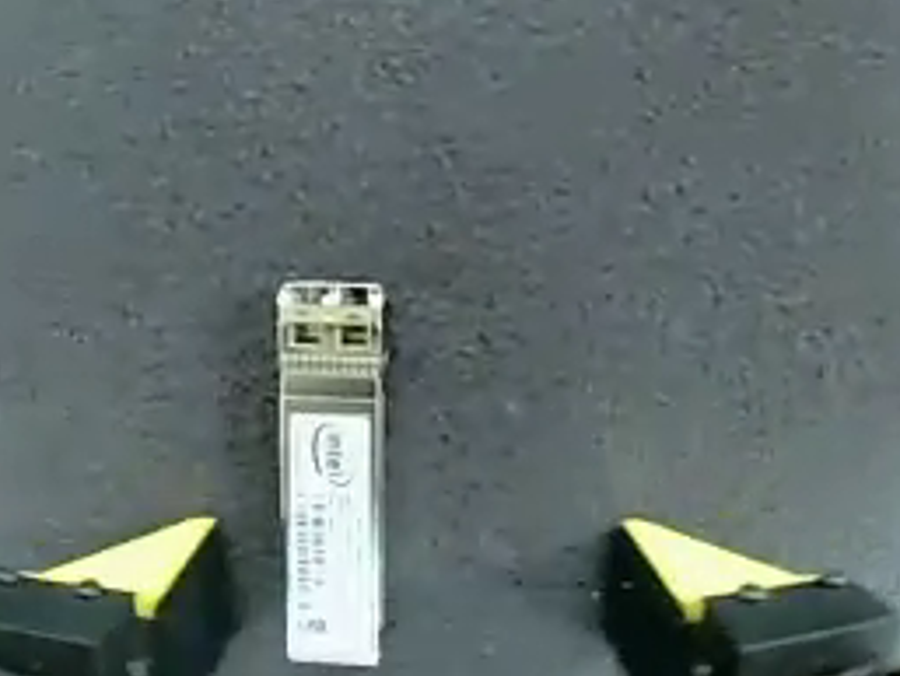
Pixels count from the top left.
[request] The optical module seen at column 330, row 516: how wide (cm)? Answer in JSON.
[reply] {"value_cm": 1.4}
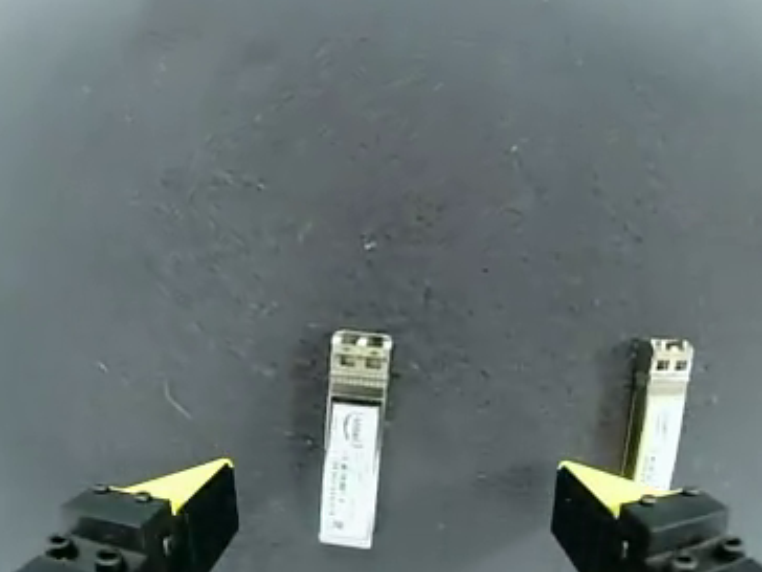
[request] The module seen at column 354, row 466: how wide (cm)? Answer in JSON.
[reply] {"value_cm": 1.4}
